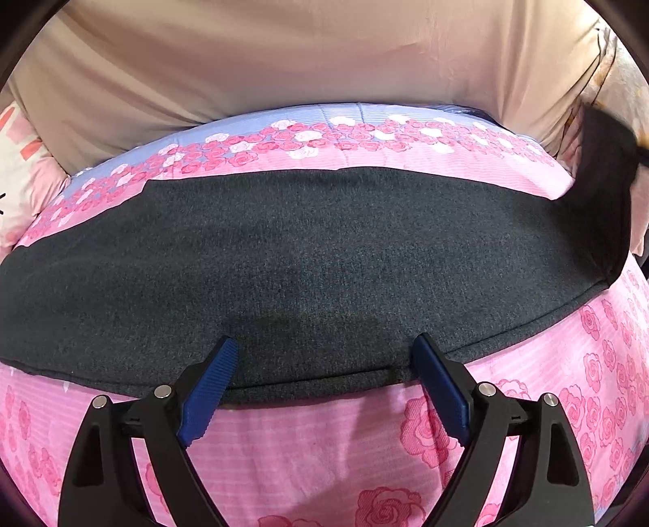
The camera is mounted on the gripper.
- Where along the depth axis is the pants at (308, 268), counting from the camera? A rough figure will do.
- 14 cm
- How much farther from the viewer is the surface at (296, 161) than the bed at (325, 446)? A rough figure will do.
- 16 cm
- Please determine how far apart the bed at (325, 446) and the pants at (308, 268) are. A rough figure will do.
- 10 cm
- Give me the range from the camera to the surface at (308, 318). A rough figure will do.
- 13 cm
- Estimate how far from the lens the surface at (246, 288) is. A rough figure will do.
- 14 cm
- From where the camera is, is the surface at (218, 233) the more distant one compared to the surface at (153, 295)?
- yes
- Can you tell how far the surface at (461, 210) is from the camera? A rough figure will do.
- 18 cm
